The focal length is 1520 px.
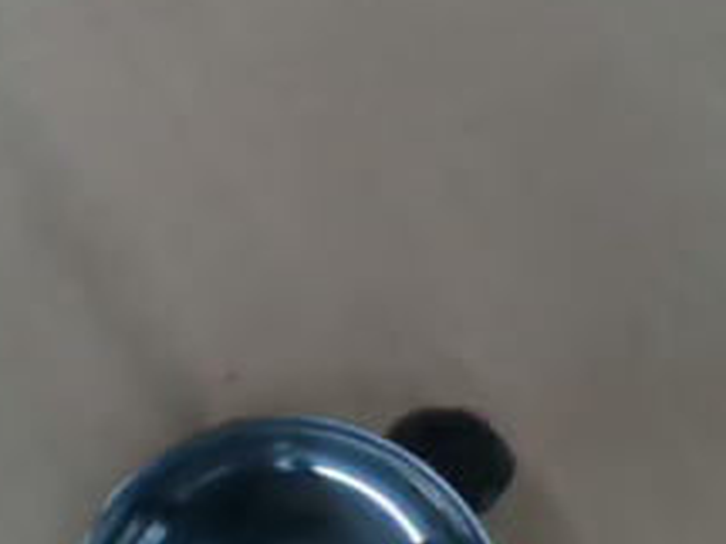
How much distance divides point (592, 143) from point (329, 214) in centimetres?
4.8

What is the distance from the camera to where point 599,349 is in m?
0.273

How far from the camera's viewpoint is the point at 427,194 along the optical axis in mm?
273

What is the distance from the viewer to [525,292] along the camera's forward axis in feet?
0.897

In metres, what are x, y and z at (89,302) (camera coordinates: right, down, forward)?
(-0.051, 0.006, 0.280)

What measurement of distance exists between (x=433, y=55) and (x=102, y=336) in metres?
0.080

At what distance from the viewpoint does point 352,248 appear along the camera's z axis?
10.82 inches

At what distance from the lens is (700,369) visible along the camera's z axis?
0.272 metres

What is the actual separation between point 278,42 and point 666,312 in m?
0.084

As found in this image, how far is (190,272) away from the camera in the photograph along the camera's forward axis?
0.278m

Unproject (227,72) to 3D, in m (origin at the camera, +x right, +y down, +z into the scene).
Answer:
(-0.024, -0.036, 0.273)

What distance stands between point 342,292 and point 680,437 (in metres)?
0.065

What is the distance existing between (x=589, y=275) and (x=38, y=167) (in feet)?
0.334

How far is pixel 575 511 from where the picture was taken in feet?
0.910

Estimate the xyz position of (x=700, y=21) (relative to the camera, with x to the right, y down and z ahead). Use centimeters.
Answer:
(5.8, -4.3, 26.5)

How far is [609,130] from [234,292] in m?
0.073

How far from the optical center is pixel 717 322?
0.890 feet

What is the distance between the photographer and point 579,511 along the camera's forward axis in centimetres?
27.7
